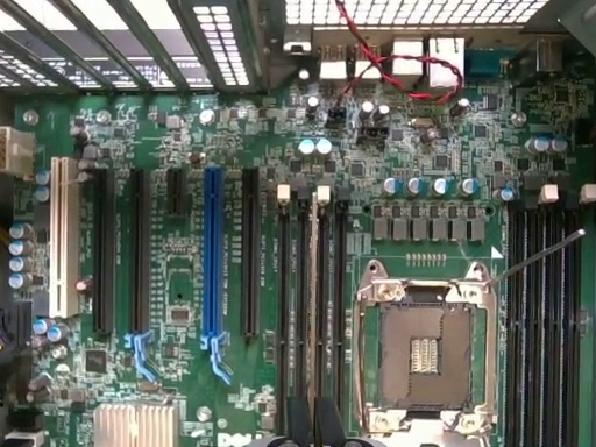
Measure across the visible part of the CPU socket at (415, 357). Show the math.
Physical size ~ 7.8 cm
Edge pixels: (353, 357), (496, 357)
Size in the image = 496 - 353 = 143 px
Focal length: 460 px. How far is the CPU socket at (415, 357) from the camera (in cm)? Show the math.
Distance from the camera = focal length * physical size / size in the image = 460 * 7.8 / 143 = 25.1 cm
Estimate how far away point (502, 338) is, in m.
0.249
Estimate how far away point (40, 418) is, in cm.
25.5
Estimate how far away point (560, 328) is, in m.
0.243
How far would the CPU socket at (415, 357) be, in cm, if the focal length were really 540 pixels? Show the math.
Distance from the camera = focal length * physical size / size in the image = 540 * 7.8 / 143 = 29.5 cm
